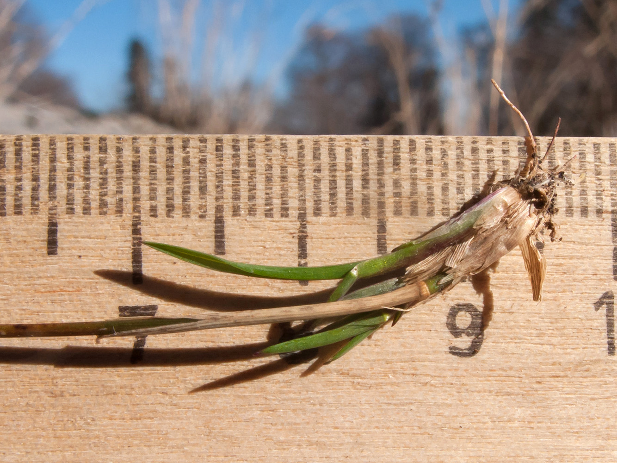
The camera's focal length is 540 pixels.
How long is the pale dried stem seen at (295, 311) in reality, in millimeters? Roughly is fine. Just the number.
19
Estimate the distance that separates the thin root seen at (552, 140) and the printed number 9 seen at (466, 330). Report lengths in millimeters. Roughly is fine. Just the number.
13
